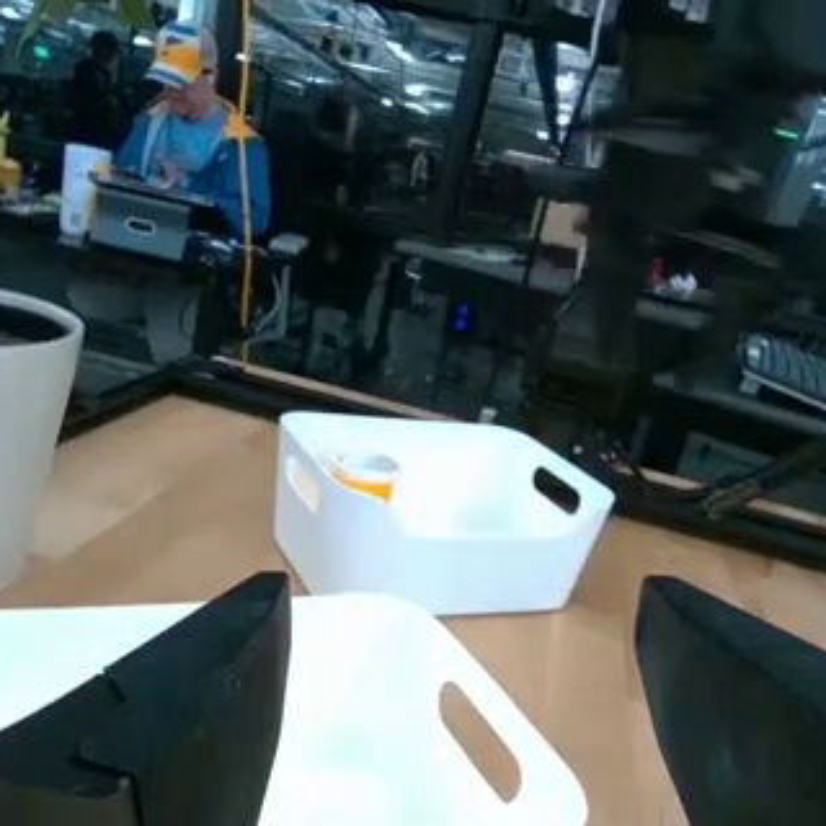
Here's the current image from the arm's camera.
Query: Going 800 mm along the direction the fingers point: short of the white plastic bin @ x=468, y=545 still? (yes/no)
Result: no
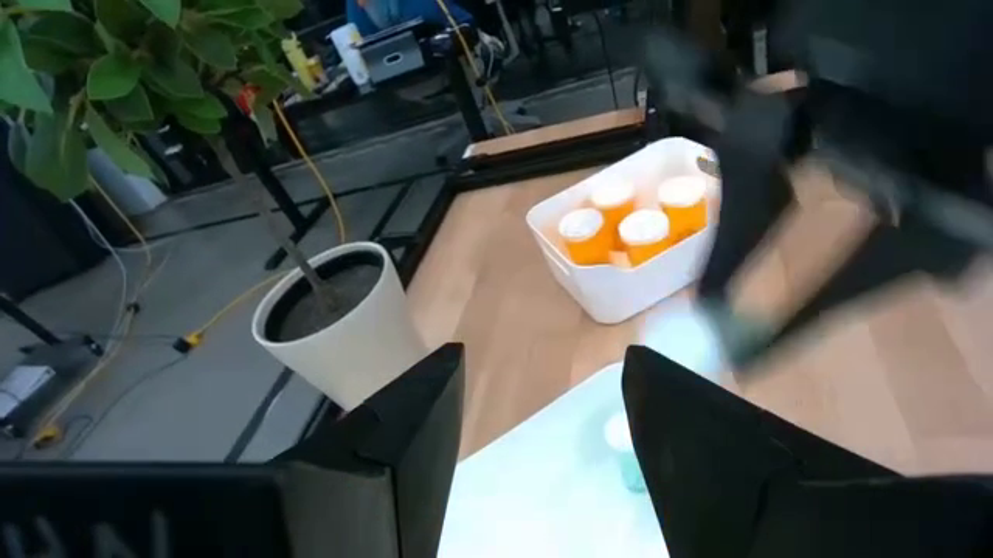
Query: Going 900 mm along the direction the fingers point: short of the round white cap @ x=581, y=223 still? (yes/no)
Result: no
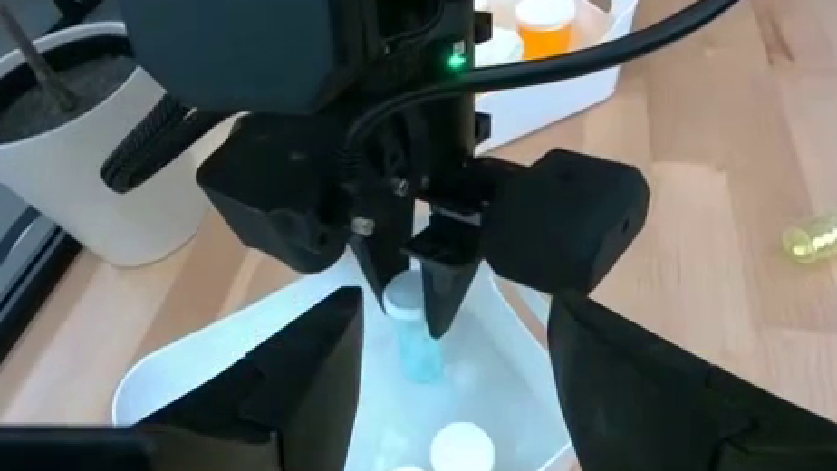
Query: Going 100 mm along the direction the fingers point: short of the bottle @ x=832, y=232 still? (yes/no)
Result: yes
